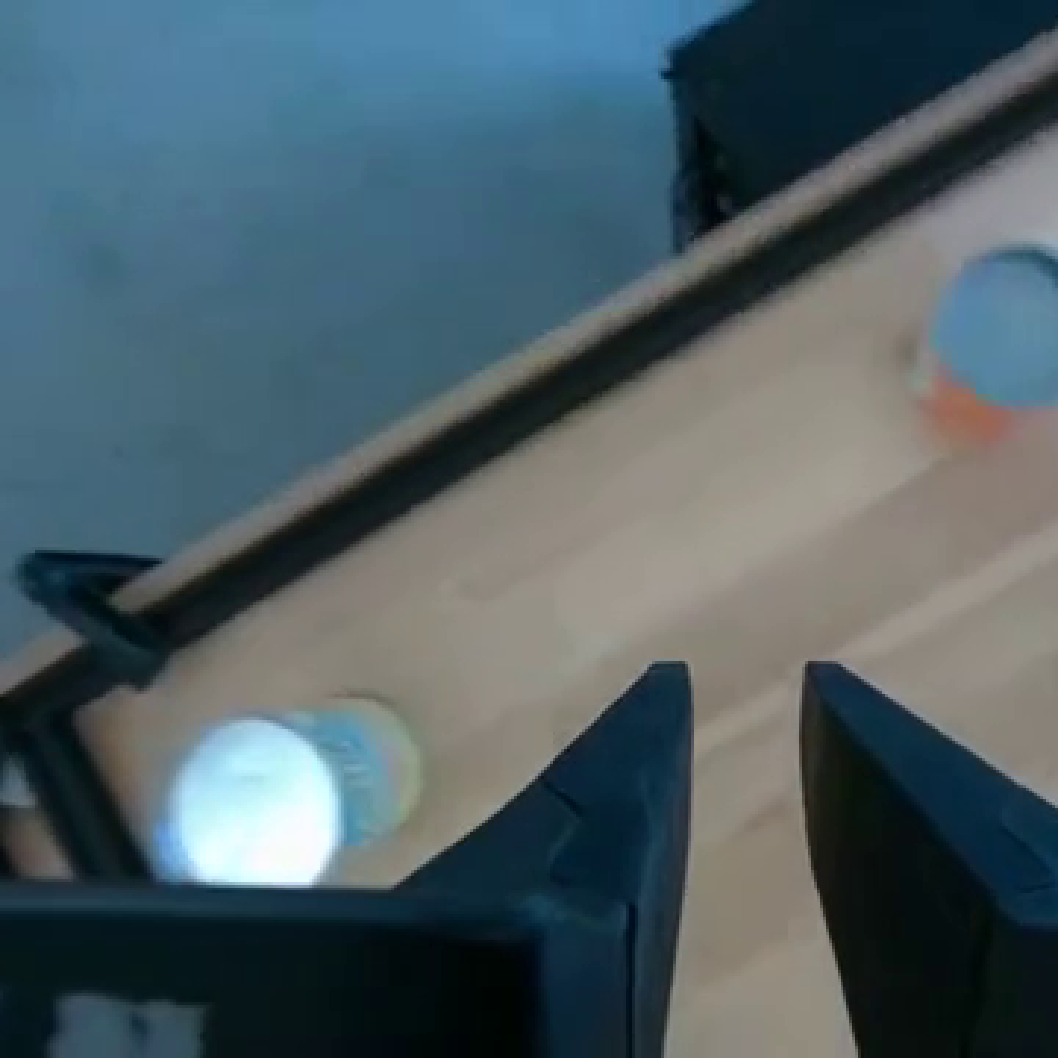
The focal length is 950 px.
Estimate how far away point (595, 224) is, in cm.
131.9
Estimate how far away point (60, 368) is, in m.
1.369
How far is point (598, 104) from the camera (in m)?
1.339
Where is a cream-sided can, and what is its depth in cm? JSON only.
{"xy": [280, 794], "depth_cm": 32.1}
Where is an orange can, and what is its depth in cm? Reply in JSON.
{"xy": [1009, 333], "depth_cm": 36.0}
